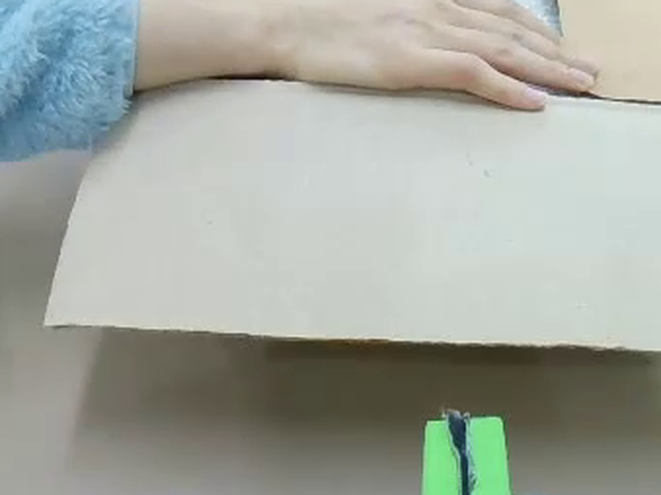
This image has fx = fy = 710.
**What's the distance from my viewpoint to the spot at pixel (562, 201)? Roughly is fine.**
28 cm

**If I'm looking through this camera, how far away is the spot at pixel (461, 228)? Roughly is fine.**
27 cm

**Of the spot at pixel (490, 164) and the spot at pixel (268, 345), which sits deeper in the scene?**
the spot at pixel (268, 345)

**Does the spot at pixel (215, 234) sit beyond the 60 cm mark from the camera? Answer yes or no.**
no

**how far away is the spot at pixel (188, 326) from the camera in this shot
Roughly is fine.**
26 cm

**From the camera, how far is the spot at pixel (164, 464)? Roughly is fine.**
31 cm

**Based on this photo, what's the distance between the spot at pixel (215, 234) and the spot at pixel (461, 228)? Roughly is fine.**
10 cm

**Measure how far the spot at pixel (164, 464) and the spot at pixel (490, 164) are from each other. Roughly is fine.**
20 cm

